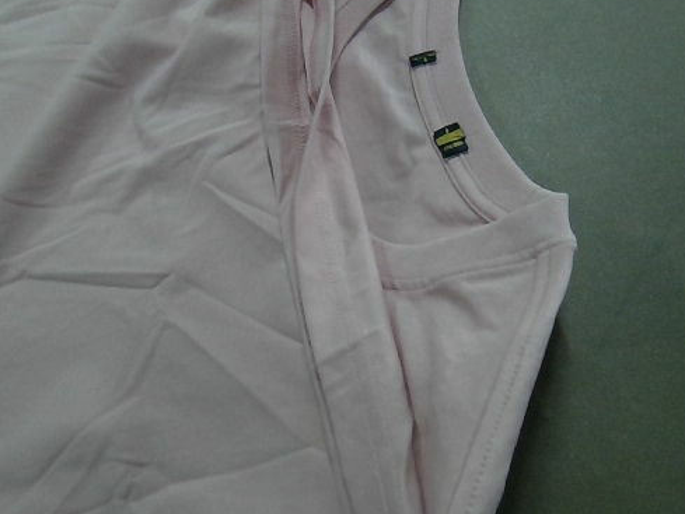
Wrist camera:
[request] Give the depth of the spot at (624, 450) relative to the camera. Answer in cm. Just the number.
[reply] 21.6
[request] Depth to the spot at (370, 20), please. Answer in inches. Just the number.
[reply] 12.7
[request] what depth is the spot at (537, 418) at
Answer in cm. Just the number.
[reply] 22.7
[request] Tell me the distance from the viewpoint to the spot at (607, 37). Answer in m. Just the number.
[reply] 0.287
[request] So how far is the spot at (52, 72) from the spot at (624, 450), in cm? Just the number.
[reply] 33.3
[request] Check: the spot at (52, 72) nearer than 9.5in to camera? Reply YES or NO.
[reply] NO.
